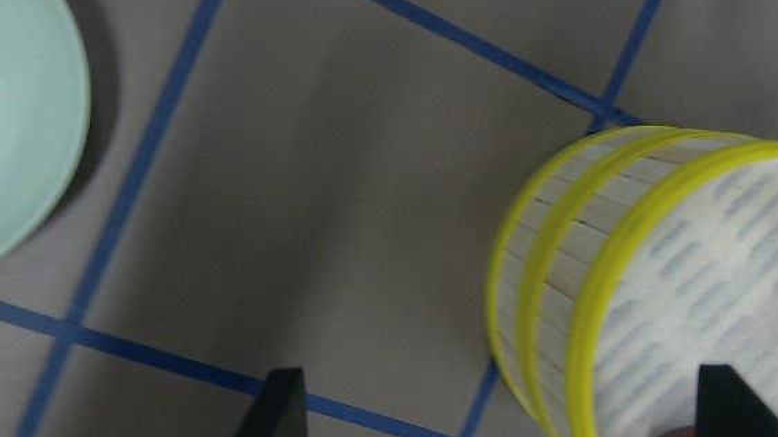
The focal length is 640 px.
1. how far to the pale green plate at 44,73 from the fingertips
27.4 cm
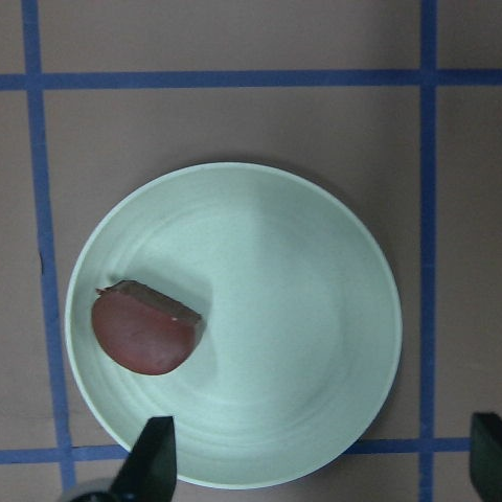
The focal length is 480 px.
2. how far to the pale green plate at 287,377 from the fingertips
15.6 cm
